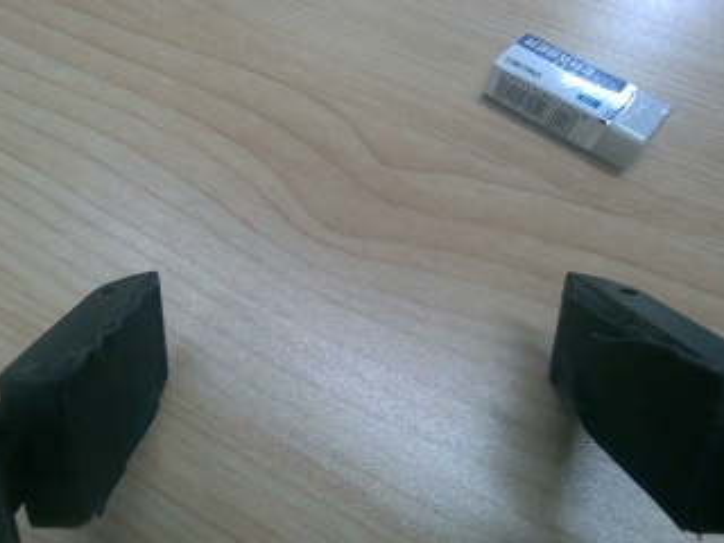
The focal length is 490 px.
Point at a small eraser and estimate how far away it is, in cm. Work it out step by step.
Pixel: (571, 96)
Opposite edges: (497, 59), (650, 139)
Size in the image = √((650 - 497)² + (139 - 59)²) = 173 px
Real size ≈ 4.3 cm
Depth = focal length × real size / size in the image = 490 × 4.3 / 173 = 12.2 cm
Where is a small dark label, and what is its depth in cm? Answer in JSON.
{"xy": [548, 50], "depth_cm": 13.2}
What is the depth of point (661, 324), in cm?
6.8
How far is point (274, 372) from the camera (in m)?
0.103
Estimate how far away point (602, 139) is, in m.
0.125
